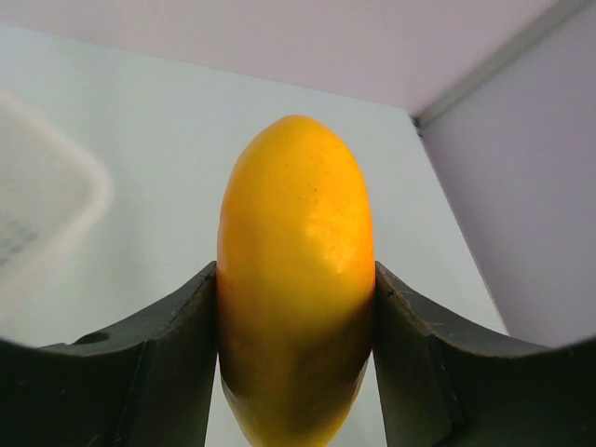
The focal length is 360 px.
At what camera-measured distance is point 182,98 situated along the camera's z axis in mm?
490

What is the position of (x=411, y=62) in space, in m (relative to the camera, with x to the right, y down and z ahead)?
(0.212, -0.300, 0.685)

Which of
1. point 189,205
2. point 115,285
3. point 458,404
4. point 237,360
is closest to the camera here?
point 458,404

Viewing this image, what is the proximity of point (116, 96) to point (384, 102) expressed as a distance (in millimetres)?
549

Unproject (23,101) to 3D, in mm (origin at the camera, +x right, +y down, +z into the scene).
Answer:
(-284, -123, 371)

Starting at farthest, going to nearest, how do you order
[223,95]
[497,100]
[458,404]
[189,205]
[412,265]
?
[497,100]
[412,265]
[223,95]
[189,205]
[458,404]

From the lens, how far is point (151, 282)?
369 millimetres

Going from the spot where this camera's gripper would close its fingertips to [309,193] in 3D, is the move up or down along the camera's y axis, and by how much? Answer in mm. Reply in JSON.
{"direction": "up", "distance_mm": 24}

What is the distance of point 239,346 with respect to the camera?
93 mm

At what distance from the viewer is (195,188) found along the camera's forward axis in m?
0.44

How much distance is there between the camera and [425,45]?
0.65 meters

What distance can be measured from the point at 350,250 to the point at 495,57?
0.81 m

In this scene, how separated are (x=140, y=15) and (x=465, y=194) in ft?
2.30

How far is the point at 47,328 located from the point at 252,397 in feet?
0.97

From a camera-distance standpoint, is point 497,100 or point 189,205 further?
point 497,100

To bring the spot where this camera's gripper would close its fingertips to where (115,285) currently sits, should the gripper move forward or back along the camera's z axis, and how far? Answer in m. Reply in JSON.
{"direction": "forward", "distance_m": 0.199}

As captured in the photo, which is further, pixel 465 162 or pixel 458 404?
pixel 465 162

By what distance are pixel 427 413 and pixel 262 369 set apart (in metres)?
0.04

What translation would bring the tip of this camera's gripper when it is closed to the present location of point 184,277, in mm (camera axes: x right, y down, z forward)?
(-122, 43, 241)

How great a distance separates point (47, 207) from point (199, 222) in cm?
15.5

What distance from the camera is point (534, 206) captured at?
0.70 meters

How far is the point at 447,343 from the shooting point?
6.7cm

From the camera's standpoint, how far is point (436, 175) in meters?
0.85

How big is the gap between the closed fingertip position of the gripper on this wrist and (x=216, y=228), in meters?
0.30

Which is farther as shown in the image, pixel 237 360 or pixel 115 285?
pixel 115 285

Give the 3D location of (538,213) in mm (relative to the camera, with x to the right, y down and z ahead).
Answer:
(466, -13, 696)

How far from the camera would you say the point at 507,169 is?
0.73 meters
